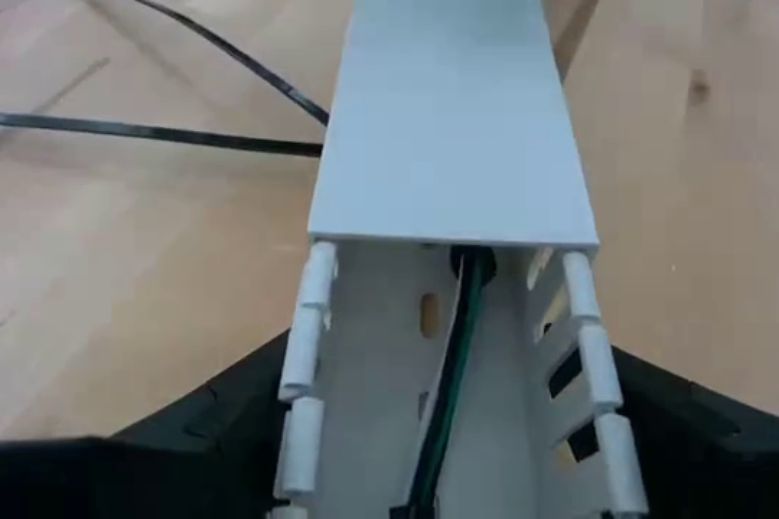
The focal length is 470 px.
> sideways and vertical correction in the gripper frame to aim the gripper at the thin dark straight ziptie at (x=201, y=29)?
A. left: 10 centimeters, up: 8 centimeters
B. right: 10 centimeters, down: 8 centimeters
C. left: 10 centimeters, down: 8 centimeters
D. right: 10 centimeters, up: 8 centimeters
A
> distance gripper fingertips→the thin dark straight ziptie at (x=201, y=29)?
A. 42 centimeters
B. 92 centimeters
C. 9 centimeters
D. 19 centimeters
D
